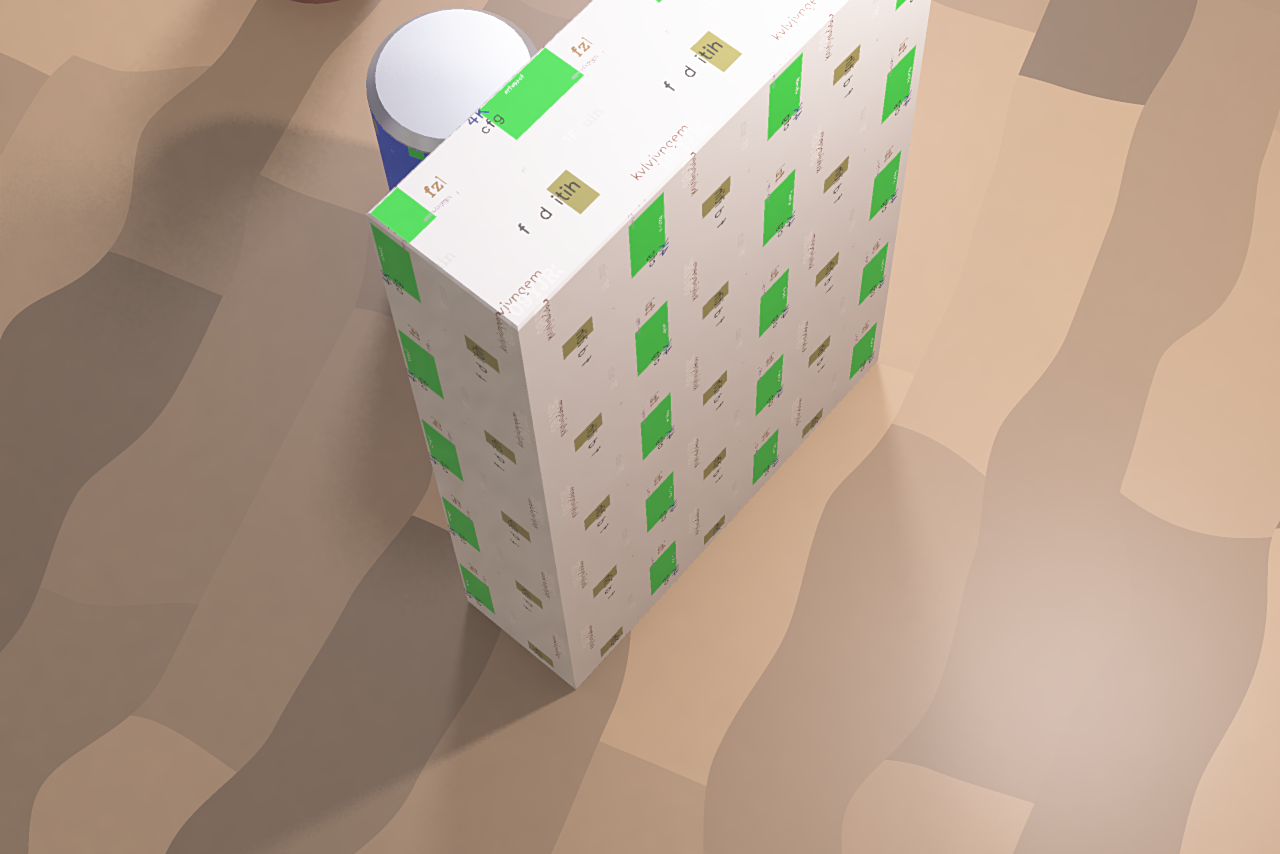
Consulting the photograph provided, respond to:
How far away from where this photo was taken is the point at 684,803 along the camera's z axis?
818 millimetres

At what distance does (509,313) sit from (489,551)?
20.5 cm

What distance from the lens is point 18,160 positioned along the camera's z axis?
952 mm

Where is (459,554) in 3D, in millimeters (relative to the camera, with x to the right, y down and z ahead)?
(-66, 47, 810)

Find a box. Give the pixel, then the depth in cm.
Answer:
[645, 290], 64.0 cm

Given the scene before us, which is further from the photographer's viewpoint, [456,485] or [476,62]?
[476,62]

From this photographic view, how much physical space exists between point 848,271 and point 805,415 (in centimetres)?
8.8

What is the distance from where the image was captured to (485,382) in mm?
636

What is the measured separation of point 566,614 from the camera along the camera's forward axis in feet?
2.528

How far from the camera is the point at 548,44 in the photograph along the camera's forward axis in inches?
24.53

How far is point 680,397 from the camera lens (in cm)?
72.5

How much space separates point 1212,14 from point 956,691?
33.7cm

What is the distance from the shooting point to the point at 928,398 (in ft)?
2.918

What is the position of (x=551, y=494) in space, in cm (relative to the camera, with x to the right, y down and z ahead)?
(-2.7, 2.1, 68.3)

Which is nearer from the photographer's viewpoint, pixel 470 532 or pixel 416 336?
pixel 416 336

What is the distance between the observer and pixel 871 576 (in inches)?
33.71

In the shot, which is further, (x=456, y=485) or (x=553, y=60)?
(x=456, y=485)

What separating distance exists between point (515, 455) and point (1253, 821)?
32.7cm
